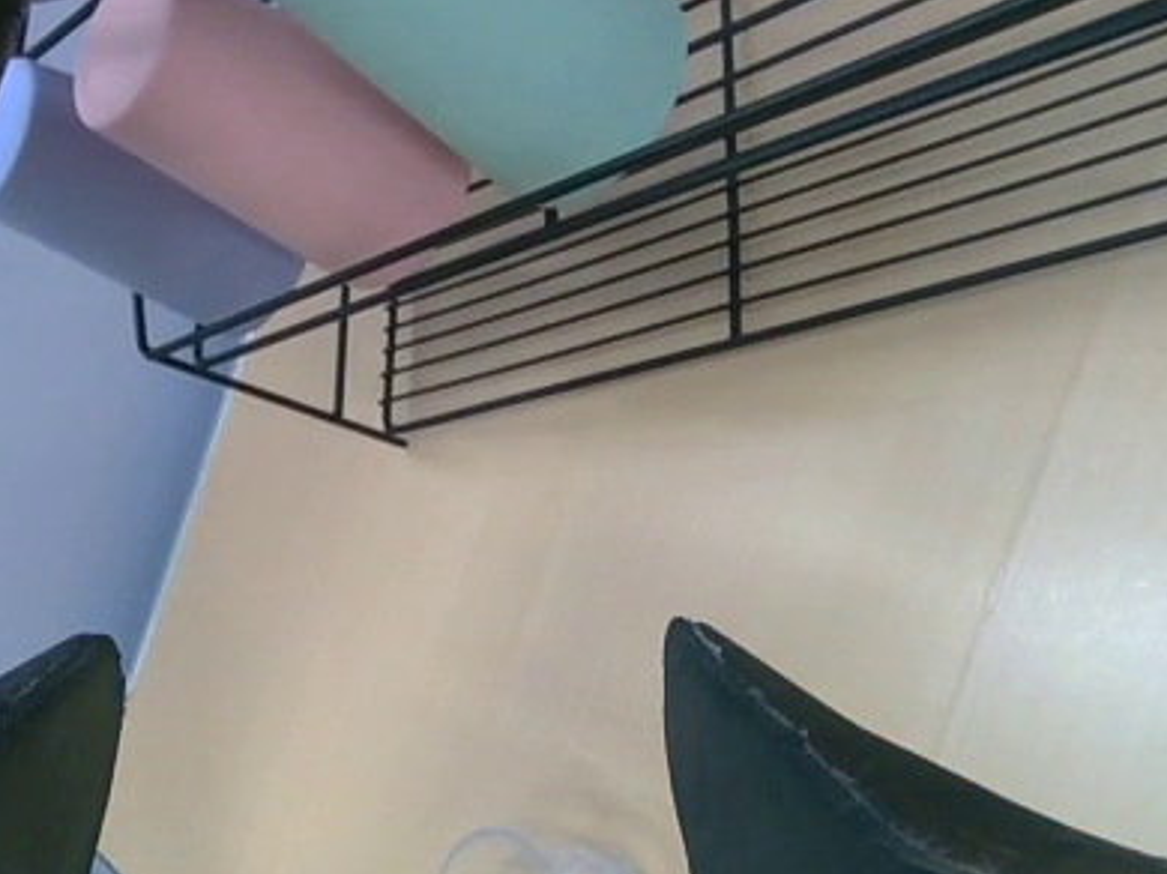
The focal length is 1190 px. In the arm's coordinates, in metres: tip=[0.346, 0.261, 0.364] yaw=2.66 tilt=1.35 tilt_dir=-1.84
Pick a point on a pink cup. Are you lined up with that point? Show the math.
Pink cup: pixel (201, 79)
Spot straight below the gripper: (1146, 841)
Offset right in the image ≈ -0.153 m
Offset up in the image ≈ 0.229 m
Image right, in the arm's axes = (cos(yaw), sin(yaw)) = (cos(2.66), sin(2.66)) = (-0.886, 0.463)
Image up, in the arm's axes = (-sin(yaw), cos(yaw)) = (-0.463, -0.886)
Move = offset right · image right + offset up · image up = -0.153 · (-0.886, 0.463) + 0.229 · (-0.463, -0.886) = (0.030, -0.274) m
New position = tip + move = (0.346, 0.261) + (0.030, -0.274) = (0.376, -0.013) m
Distance to move = √(0.030² + (-0.274)²) = 0.276 m
Lined up (within 0.02 m)? 0.276 ≥ 0.02, so no
